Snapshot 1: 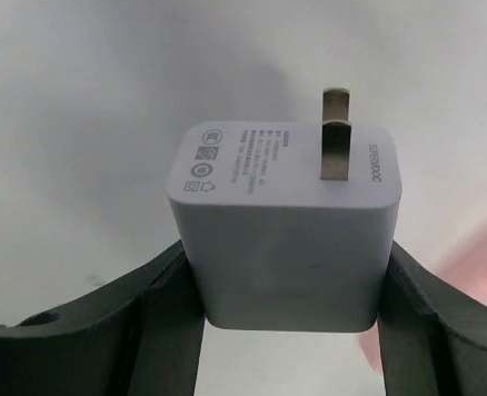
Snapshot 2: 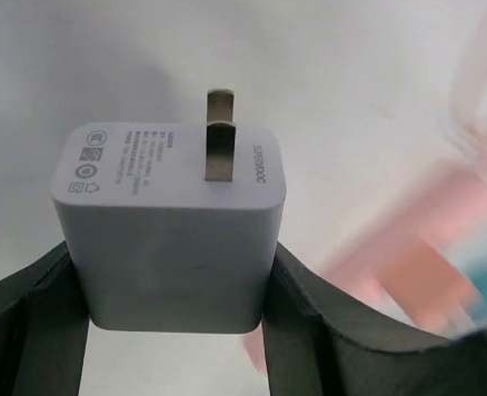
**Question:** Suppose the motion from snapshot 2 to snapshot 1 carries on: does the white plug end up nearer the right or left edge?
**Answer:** Right

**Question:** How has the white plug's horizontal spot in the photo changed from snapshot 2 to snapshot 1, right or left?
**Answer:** Right

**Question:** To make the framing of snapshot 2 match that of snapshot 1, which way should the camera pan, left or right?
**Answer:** Left

